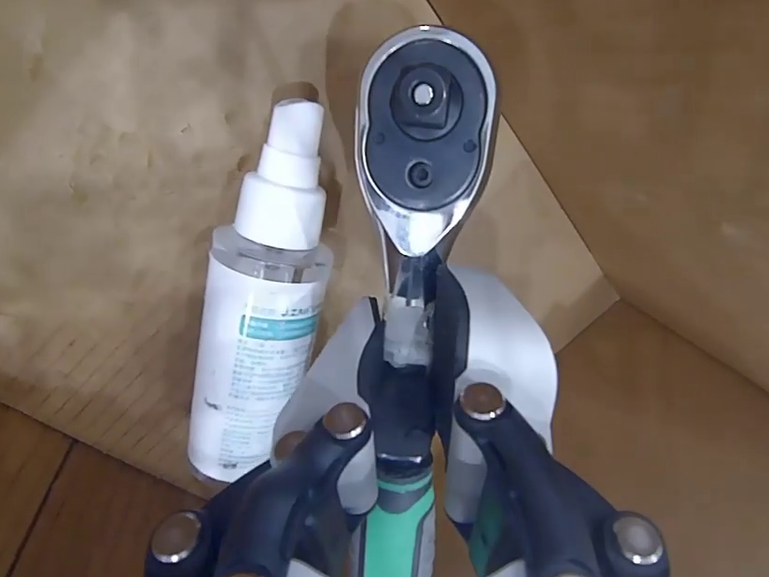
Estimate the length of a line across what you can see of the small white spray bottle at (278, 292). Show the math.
True size ~ 3.7 cm
Edges: (207, 283), (322, 298)
Size in the image = sqrt((322 - 207)**2 + (298 - 283)**2) = 116 px
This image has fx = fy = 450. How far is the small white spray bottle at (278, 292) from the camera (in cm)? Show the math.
Distance from the camera = focal length * true size / size in the image = 450 * 3.7 / 116 = 14.4 cm
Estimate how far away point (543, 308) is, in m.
0.224
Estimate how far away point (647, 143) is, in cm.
11.0
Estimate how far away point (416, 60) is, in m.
0.099
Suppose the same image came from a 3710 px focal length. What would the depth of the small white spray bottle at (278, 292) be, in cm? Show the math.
Distance from the camera = focal length * true size / size in the image = 3710 * 3.7 / 116 = 118.3 cm
